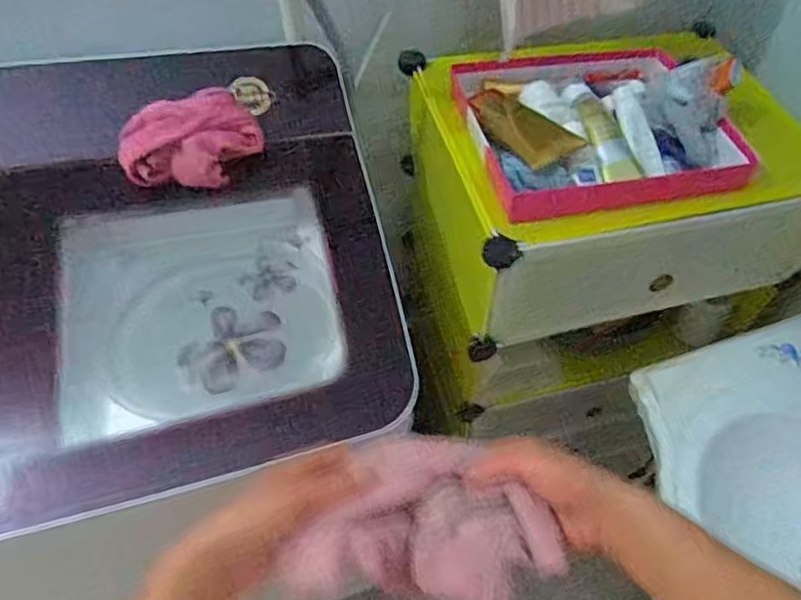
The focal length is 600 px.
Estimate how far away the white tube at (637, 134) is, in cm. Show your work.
Edge pixels: (625, 82), (650, 177)
Actual size ≈ 11.8 cm
Apparent size = √((650 − 625)² + (177 − 82)²) = 98 px
Depth = focal length × actual size / apparent size = 600 × 11.8 / 98 = 72.2 cm
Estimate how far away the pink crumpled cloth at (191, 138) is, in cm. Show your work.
Edge pixels: (118, 139), (265, 139)
Actual size ≈ 15.9 cm
Apparent size = 265 − 118 = 147 px
Depth = focal length × actual size / apparent size = 600 × 15.9 / 147 = 64.9 cm
